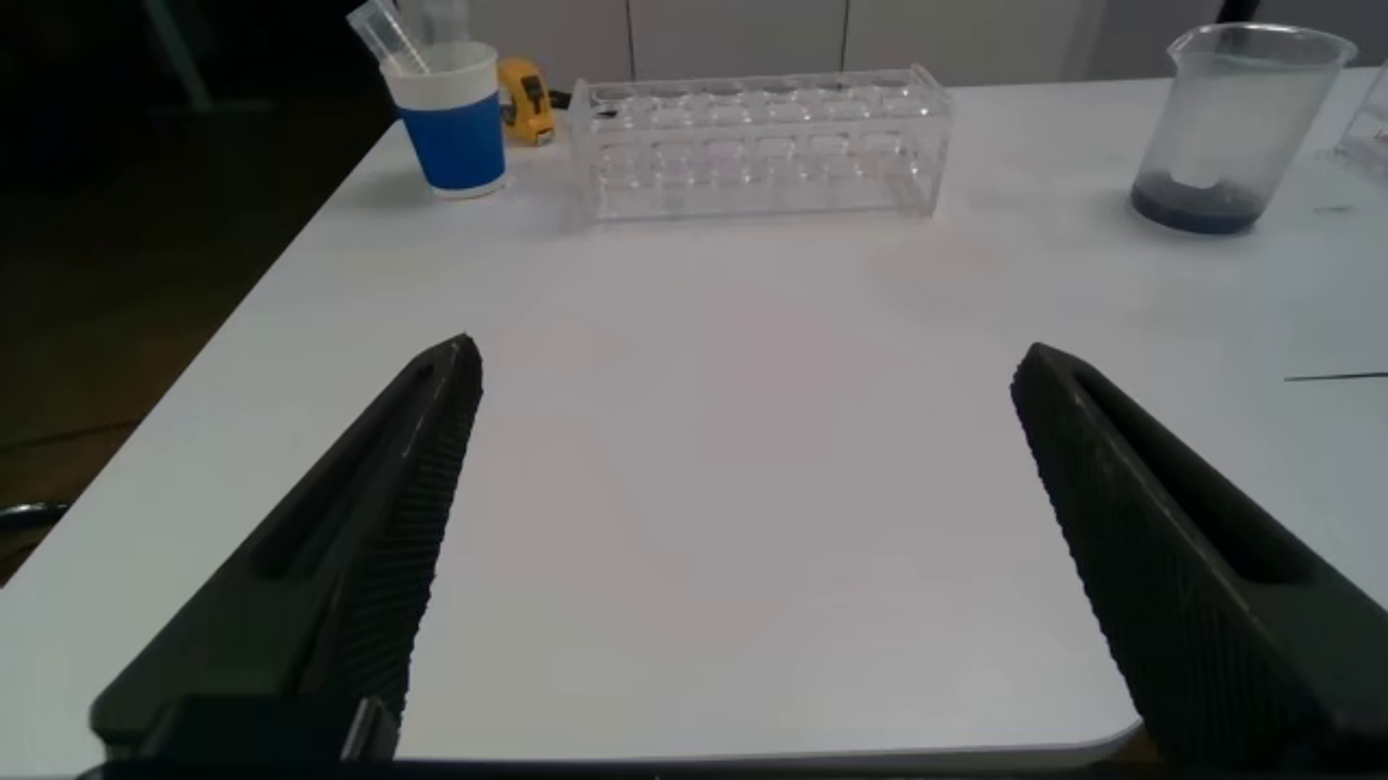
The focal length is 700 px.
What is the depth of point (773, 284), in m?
0.41
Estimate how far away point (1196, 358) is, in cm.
34.5
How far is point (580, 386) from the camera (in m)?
0.35
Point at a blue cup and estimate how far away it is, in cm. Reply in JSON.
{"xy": [445, 100], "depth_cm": 46.3}
